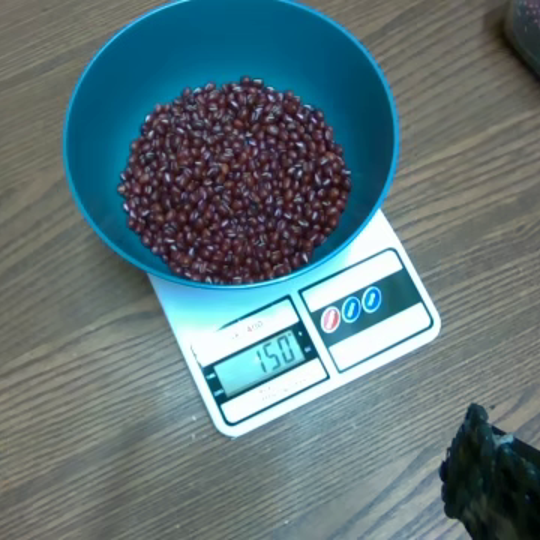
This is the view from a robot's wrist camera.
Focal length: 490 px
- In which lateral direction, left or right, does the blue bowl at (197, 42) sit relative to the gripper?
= left
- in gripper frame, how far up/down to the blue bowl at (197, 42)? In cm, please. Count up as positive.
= 6.7
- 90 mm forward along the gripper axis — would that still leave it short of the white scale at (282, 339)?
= yes
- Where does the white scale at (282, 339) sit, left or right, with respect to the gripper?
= right
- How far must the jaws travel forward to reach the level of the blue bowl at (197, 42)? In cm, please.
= 24.6
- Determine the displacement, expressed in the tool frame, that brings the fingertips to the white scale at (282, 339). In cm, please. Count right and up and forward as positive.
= (3.4, -9.5, 17.6)
